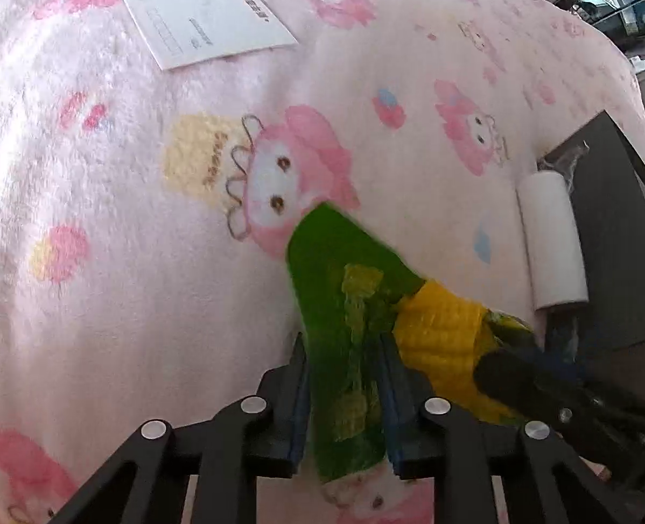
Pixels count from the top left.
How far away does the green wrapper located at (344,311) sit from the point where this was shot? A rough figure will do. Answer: About 108 mm.
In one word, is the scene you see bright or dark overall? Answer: Bright
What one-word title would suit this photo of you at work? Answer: Grasping
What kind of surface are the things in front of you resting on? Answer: A soft, patterned pink cloth
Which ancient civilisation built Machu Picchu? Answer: Machu Picchu was built by the Inca in the fifteenth century.
